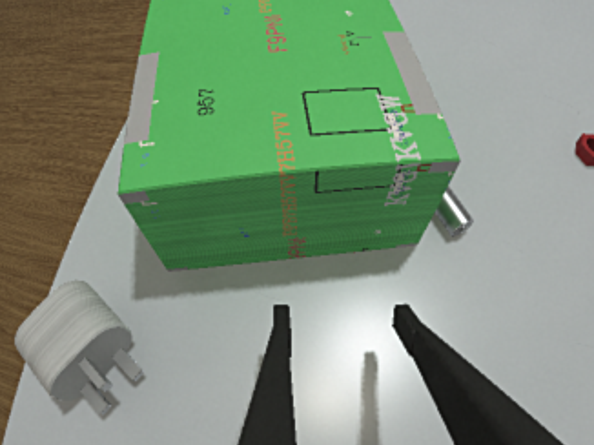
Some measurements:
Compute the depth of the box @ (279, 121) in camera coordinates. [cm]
That's 15.9 centimeters.
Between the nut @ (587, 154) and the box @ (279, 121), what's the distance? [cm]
Roughly 20.7 centimeters in a straight line.
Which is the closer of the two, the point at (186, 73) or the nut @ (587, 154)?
The point at (186, 73) is closest.
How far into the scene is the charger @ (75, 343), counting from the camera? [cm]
I'd say 15.3 centimeters.
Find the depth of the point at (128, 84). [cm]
132.1 centimeters.
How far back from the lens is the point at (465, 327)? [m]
Around 0.192 meters.
